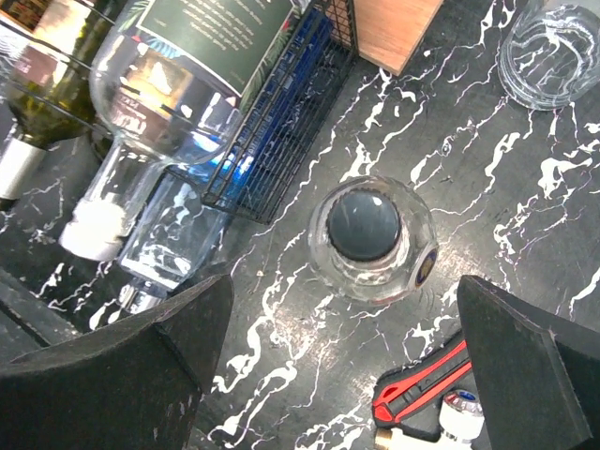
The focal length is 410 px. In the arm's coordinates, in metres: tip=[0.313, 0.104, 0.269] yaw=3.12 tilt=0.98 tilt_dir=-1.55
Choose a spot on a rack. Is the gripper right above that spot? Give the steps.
Rack: at (322, 67)
Going straight down, the gripper lands at: (362, 274)
Gap right in the image: about -0.039 m
Gap up in the image: about 0.211 m
Image right, in the arm's axes = (cos(yaw), sin(yaw)) = (cos(3.12), sin(3.12)) = (-1.000, 0.022)
Image up, in the arm's axes = (-sin(yaw), cos(yaw)) = (-0.022, -1.000)
Move = gap right * image right + gap up * image up = -0.039 * (-1.000, 0.022) + 0.211 * (-0.022, -1.000) = (0.034, -0.212) m
New position = tip + move = (0.313, 0.104) + (0.034, -0.212) = (0.347, -0.108) m
Distance to move = sqrt(0.034^2 + (-0.212)^2) = 0.215 m
Lined up (within 0.02 m)? 0.215 >= 0.02, so no
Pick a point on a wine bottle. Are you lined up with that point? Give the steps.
Wine bottle: at (189, 52)
Going straight down, the gripper lands at: (362, 274)
Gap right in the image: about -0.090 m
Gap up in the image: about 0.125 m
Image right, in the arm's axes = (cos(yaw), sin(yaw)) = (cos(3.12), sin(3.12)) = (-1.000, 0.022)
Image up, in the arm's axes = (-sin(yaw), cos(yaw)) = (-0.022, -1.000)
Move = gap right * image right + gap up * image up = -0.090 * (-1.000, 0.022) + 0.125 * (-0.022, -1.000) = (0.087, -0.127) m
New position = tip + move = (0.313, 0.104) + (0.087, -0.127) = (0.400, -0.023) m
Distance to move = sqrt(0.087^2 + (-0.127)^2) = 0.154 m
Lined up (within 0.02 m)? 0.154 >= 0.02, so no
